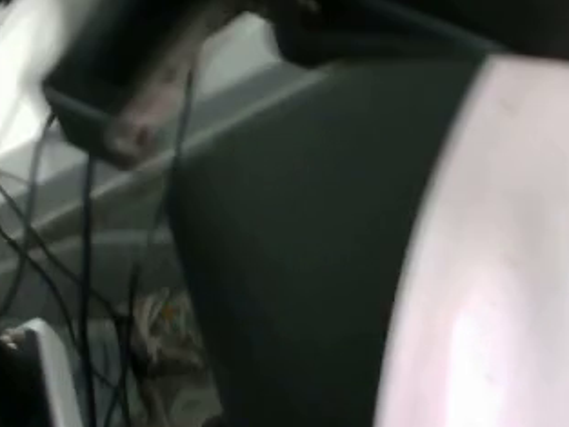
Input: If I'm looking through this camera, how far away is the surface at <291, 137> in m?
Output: Roughly 0.674 meters.
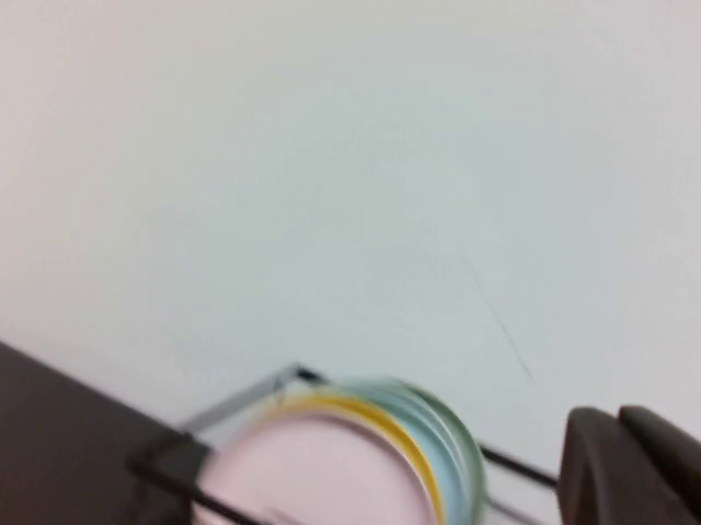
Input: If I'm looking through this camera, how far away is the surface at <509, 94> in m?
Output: Roughly 0.494 meters.
